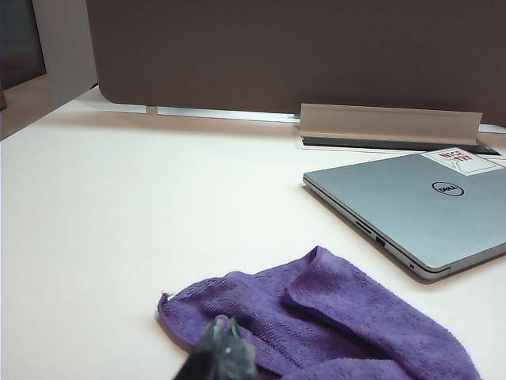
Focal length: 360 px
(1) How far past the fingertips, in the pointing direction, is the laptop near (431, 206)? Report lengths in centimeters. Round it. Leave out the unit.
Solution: 32
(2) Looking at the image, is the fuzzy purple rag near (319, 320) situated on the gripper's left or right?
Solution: right
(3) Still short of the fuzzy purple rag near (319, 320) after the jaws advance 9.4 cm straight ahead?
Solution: Yes
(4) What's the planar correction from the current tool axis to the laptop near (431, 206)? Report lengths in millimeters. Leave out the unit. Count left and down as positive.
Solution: -219, 154
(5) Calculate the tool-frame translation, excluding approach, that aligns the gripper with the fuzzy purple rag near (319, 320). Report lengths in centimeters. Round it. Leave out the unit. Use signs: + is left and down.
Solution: -6, 15
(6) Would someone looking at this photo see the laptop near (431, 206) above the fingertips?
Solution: Yes
